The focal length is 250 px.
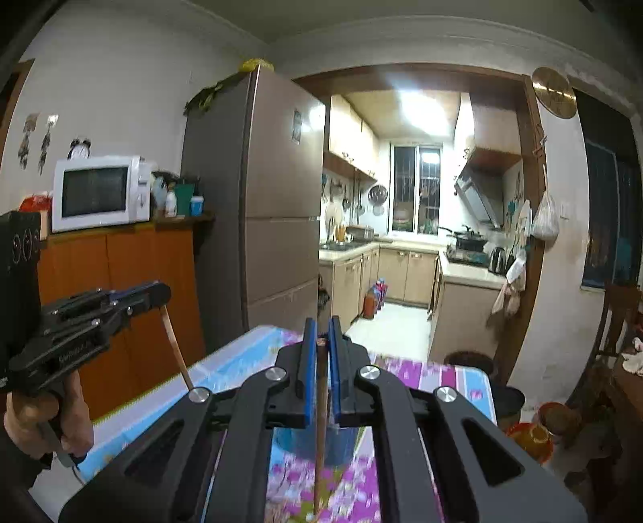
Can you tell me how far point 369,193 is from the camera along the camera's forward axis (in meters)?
3.434

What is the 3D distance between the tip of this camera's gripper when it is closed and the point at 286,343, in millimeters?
663

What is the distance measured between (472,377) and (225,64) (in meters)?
2.116

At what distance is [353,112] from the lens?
227.0 cm

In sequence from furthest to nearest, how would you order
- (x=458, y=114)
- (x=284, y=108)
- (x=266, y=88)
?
(x=458, y=114) → (x=284, y=108) → (x=266, y=88)

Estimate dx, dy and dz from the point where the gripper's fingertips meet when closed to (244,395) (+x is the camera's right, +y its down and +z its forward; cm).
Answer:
(-2.5, 0.3, -6.4)

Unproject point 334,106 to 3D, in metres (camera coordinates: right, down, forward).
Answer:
(0.107, -1.421, 1.859)

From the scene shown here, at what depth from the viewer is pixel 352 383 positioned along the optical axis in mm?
77

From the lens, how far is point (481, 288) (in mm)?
1372

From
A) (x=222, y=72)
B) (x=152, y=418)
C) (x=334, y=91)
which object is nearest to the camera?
(x=152, y=418)

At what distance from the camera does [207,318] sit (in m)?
1.147

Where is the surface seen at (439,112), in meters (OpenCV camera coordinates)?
(1.255, -1.646, 2.057)

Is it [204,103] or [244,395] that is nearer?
[244,395]

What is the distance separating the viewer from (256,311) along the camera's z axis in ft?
3.365

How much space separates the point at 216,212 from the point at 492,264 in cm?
185.1

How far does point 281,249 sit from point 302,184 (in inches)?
13.77

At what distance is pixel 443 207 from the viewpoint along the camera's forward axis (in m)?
3.133

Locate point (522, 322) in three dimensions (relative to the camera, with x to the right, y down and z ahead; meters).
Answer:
(1.169, 0.326, 1.070)

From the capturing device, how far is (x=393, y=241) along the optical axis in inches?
124.58

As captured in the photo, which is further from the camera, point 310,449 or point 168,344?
point 168,344

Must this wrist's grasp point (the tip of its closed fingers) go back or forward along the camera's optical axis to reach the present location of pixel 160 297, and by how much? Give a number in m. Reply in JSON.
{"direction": "forward", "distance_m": 0.026}

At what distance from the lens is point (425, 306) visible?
9.795 feet

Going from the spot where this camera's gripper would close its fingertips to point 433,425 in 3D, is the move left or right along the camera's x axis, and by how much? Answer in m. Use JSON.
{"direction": "right", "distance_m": 0.033}

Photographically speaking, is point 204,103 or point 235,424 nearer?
point 235,424

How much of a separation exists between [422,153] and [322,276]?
2561 mm

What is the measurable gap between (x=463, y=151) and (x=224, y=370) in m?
2.079

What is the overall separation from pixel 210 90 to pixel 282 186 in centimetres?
67.7
